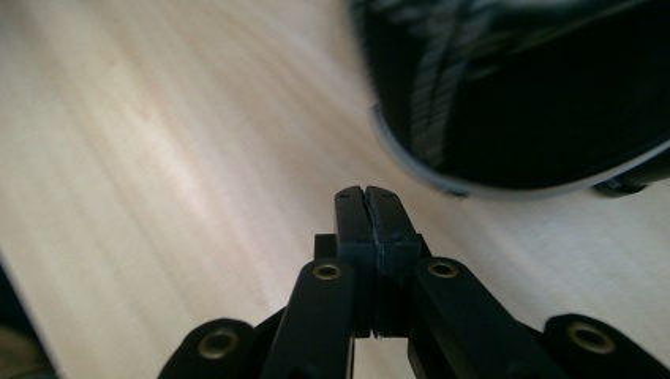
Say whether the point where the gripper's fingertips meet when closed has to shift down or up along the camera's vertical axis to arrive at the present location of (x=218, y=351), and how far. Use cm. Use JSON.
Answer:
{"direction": "down", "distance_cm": 2.1}

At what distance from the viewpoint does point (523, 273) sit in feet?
0.597

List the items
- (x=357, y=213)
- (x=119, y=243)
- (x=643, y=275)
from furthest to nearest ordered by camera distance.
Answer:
(x=119, y=243)
(x=643, y=275)
(x=357, y=213)

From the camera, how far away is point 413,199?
0.640 ft

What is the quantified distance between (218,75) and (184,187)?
0.076 m

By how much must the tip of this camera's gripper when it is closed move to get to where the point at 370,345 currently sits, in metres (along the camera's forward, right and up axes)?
(0.071, 0.011, -0.077)

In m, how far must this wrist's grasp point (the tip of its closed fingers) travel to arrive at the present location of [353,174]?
0.090

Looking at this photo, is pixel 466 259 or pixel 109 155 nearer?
pixel 466 259

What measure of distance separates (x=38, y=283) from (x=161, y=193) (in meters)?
0.094

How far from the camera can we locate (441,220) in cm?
19.1

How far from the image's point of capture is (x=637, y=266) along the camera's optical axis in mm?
177

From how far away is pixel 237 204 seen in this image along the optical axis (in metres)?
0.206

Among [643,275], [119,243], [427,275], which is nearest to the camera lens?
[427,275]

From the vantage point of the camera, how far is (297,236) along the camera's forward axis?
19.8 cm

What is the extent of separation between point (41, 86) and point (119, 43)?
0.061 metres

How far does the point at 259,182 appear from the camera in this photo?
206 millimetres

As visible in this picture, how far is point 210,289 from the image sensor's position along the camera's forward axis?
0.650ft

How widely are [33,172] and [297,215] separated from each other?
18.0cm

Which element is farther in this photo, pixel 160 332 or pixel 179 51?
pixel 179 51

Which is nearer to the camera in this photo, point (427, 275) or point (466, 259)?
point (427, 275)

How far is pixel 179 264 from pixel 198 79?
0.387 ft

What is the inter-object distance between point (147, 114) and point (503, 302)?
0.241 metres

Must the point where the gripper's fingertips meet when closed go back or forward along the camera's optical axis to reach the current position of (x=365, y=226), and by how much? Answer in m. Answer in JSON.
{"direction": "back", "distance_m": 0.022}

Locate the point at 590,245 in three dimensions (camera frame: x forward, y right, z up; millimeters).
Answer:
(181, 136, -30)

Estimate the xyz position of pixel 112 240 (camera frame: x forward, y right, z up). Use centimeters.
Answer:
(21.0, -13.6, -3.2)

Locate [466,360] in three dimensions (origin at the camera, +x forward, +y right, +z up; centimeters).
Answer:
(5.2, 2.0, -2.6)

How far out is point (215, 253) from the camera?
0.202m
